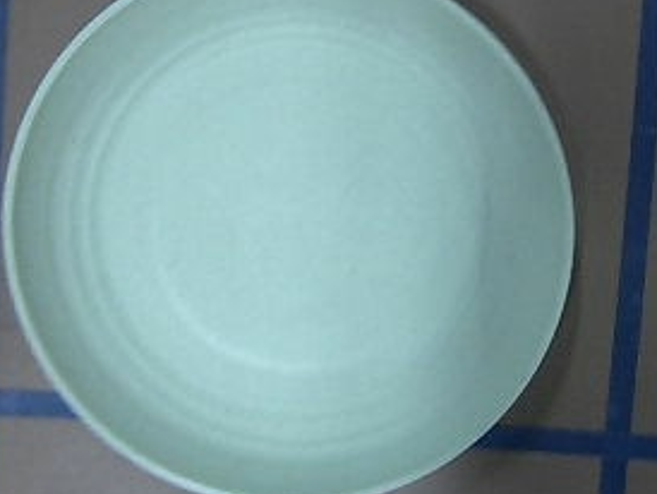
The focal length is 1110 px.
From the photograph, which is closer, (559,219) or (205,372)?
(559,219)

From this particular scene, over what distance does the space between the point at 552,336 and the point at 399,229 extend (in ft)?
0.236

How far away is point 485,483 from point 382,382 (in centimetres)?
5.7

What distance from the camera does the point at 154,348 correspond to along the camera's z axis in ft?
1.418

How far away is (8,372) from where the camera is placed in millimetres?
444

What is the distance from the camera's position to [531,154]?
0.395 meters

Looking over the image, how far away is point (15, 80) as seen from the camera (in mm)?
429

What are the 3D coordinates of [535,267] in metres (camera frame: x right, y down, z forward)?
(0.076, 0.008, 0.401)

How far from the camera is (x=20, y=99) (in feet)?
1.409

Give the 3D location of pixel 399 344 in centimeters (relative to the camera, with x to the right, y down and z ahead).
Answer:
(2.7, 3.7, 42.5)

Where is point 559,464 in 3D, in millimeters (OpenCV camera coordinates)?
(89, 84, 426)

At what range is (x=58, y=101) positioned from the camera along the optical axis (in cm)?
40.6

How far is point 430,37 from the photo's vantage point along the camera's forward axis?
0.398 metres

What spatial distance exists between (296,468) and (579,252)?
0.436ft

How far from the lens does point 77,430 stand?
44.5 cm

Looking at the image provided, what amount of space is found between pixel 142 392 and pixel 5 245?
2.86 inches

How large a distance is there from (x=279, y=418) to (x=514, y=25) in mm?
173

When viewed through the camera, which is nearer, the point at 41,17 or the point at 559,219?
the point at 559,219

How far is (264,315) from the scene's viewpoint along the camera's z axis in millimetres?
429

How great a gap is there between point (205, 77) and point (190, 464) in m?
0.142
